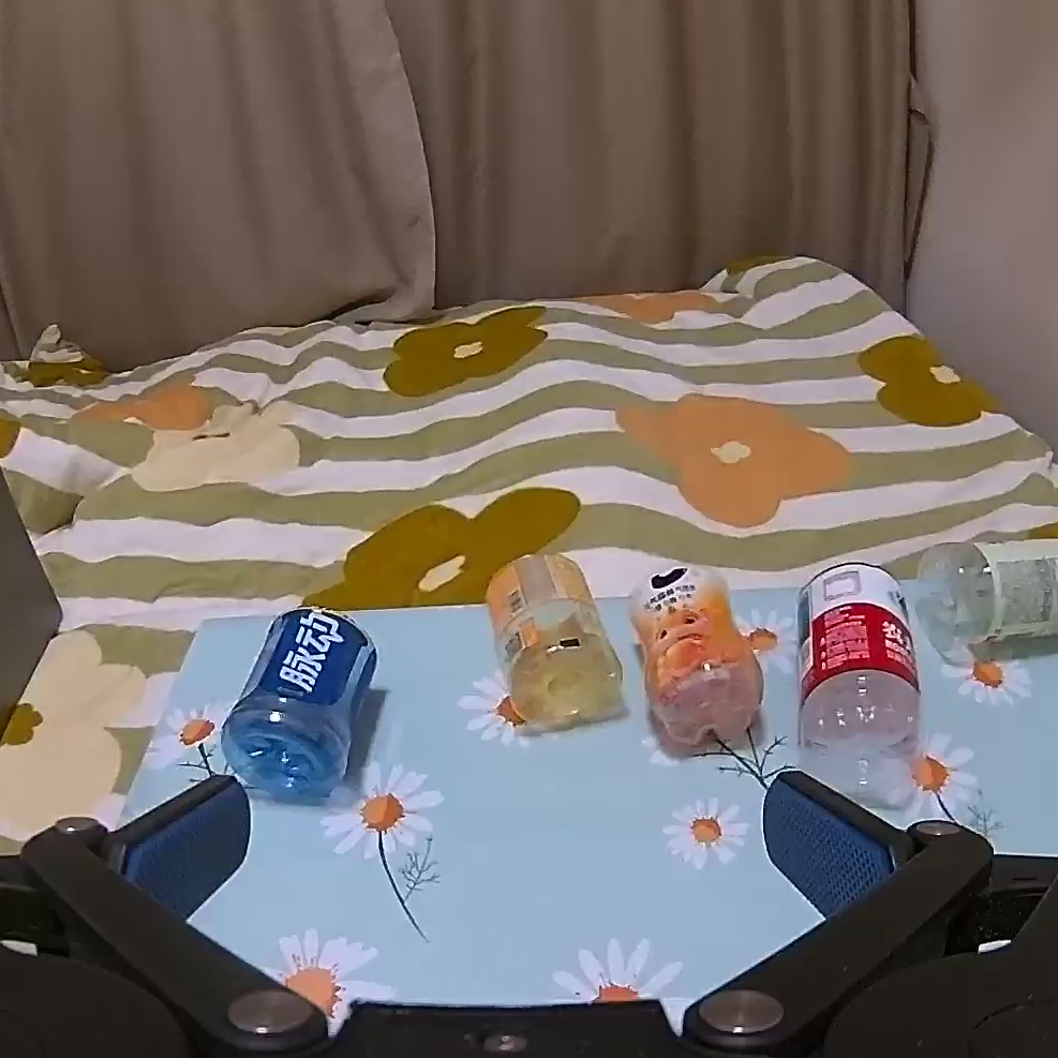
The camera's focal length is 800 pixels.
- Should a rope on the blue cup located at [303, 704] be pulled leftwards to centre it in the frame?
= no
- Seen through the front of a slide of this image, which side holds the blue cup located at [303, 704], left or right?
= left
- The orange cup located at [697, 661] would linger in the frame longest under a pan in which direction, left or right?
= right
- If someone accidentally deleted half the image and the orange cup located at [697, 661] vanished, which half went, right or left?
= right
